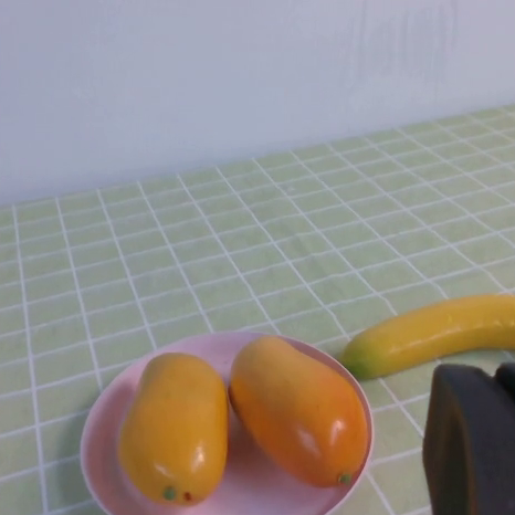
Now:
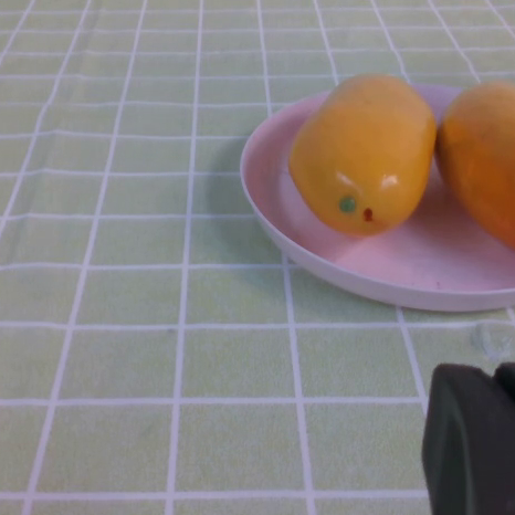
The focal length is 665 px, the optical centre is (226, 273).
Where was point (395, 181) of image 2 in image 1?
[202, 458]
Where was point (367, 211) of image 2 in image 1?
[186, 494]
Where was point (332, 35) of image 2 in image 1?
[138, 283]
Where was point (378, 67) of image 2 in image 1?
[180, 309]
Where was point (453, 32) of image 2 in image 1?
[233, 257]
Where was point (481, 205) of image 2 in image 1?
[271, 451]
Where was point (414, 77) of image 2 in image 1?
[210, 313]
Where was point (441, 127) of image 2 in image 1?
[230, 388]
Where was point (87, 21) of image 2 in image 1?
out of view
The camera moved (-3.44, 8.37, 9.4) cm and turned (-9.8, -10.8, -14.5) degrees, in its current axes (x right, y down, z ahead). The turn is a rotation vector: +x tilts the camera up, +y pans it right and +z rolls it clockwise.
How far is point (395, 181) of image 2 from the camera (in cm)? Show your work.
In image 1: (202, 458)
Lens distortion: small
Corrected for the turn = (202, 458) rotated by (9.8, 10.8, 14.5) degrees = (295, 346)
Parallax in y = 346 - 181 = 165 px
Pixels from centre = 346 - 273 = 73 px
Depth = (focal length · move down - pixels from centre · move ahead) / parallax = (665 · 8.37 - 73 · 9.4) / 165 = (5566.05 - 686.2) / 165 = 4879.85 / 165 = 29.6 cm
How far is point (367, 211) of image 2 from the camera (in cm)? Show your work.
In image 1: (186, 494)
Lens distortion: small
Corrected for the turn = (186, 494) rotated by (9.8, 10.8, 14.5) degrees = (272, 373)
Parallax in y = 373 - 211 = 162 px
Pixels from centre = 373 - 273 = 100 px
Depth = (focal length · move down - pixels from centre · move ahead) / parallax = (665 · 8.37 - 100 · 9.4) / 162 = (5566.05 - 940) / 162 = 4626.05 / 162 = 28.6 cm
